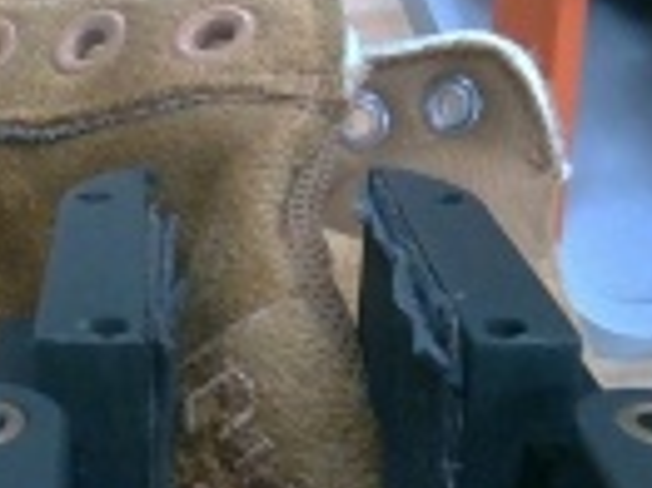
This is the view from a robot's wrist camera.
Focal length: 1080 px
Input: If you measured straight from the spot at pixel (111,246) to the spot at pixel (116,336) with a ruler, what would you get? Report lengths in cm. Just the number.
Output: 1.5
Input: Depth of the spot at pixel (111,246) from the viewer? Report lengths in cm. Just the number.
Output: 9.6
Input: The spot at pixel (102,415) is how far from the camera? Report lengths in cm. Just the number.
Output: 8.3
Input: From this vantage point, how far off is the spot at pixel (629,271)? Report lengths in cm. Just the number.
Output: 29.0
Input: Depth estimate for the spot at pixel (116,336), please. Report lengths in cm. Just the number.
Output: 8.3
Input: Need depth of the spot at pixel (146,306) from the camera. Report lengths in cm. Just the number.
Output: 8.7
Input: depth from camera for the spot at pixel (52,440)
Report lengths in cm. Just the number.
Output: 7.2
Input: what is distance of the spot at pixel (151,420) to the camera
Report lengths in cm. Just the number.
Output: 8.5
